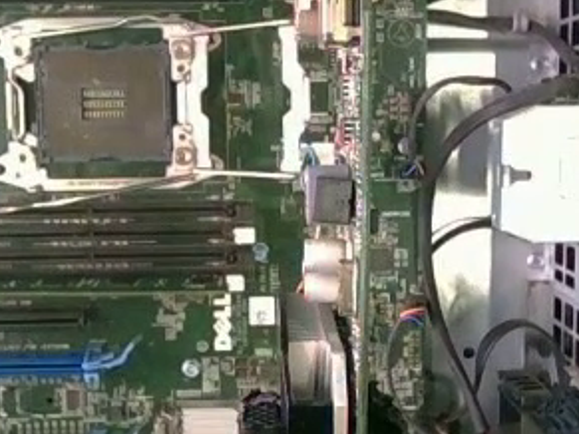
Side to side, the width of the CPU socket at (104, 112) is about 8 cm.
